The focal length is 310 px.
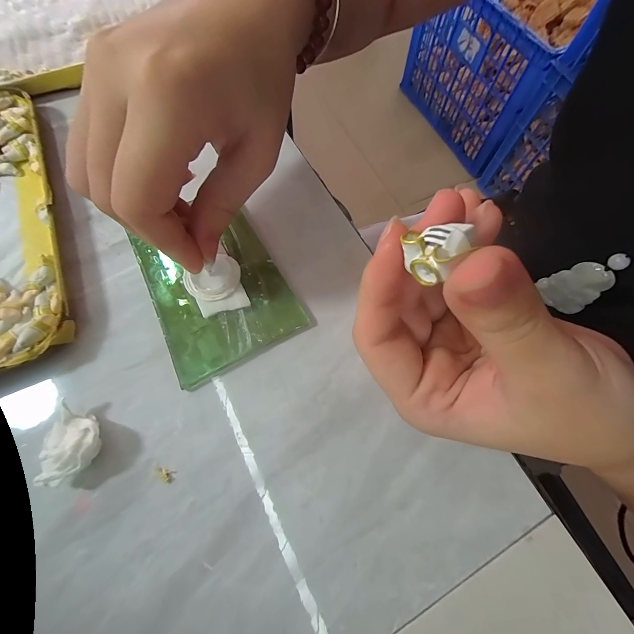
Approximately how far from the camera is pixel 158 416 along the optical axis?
5.65 inches

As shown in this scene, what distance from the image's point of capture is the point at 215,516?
0.128 metres

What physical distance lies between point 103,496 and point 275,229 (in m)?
0.151

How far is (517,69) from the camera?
94.2 cm

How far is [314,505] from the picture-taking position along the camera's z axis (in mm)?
131

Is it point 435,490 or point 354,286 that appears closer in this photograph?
point 435,490

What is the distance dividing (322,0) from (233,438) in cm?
21.7

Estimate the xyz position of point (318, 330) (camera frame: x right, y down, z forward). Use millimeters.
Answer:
(1, 7, 161)

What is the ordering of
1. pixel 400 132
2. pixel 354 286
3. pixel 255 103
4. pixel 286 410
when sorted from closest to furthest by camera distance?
pixel 255 103
pixel 286 410
pixel 354 286
pixel 400 132

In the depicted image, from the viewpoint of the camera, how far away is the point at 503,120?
1.013 metres

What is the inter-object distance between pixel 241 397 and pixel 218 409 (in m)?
0.012

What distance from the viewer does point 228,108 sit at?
0.111m

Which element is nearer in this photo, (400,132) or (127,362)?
(127,362)

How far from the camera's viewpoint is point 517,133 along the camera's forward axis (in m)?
0.967

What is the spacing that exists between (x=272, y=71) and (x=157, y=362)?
0.140 meters

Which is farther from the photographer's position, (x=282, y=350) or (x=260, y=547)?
(x=282, y=350)

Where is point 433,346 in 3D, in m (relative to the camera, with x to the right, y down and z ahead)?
(0.046, 0.012, 0.120)

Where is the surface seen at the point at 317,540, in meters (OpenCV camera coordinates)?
(0.000, 0.091, 0.125)

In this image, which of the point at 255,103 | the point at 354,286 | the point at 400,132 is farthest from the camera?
the point at 400,132

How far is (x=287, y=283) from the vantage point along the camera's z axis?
6.62 inches

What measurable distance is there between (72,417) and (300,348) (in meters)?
0.106

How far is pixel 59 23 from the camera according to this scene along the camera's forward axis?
0.253 metres

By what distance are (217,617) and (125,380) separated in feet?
0.344
